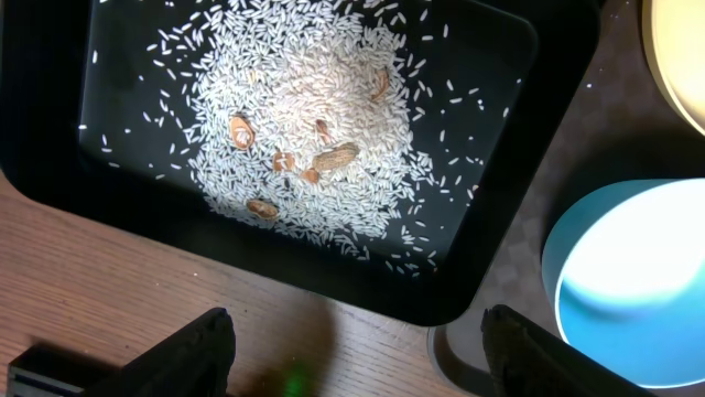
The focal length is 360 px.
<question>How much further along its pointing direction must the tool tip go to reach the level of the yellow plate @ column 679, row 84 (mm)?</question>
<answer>133 mm</answer>
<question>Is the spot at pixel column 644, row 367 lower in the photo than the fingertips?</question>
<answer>yes</answer>
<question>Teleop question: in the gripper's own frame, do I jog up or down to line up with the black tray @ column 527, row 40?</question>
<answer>up</answer>
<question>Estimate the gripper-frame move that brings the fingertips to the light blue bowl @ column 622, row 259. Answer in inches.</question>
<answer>right: 6.7 in; down: 2.4 in; forward: 4.5 in</answer>
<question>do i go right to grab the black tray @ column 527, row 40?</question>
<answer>yes</answer>
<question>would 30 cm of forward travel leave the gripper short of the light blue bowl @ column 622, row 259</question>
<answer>no</answer>
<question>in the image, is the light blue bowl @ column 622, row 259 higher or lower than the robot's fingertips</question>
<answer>higher</answer>
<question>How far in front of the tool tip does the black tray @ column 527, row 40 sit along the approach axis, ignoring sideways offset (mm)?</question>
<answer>143 mm</answer>
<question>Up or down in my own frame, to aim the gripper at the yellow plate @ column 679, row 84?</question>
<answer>up</answer>
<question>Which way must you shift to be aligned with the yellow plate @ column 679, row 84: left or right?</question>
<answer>right</answer>
